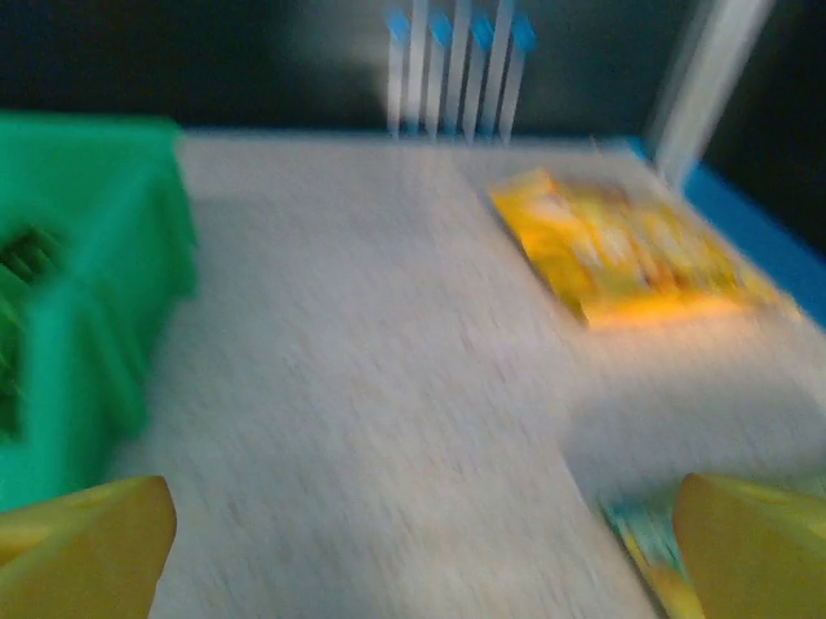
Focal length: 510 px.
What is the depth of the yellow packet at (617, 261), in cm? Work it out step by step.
Actual size: about 14.9 cm
Edges: (508, 227), (761, 306)
Apparent size = sqrt((761 - 508)^2 + (306 - 227)^2) = 265 px
Distance = focal length * actual size / apparent size = 510 * 14.9 / 265 = 28.7 cm
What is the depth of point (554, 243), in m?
0.303
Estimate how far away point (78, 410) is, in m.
0.152
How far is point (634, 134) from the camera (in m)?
0.512
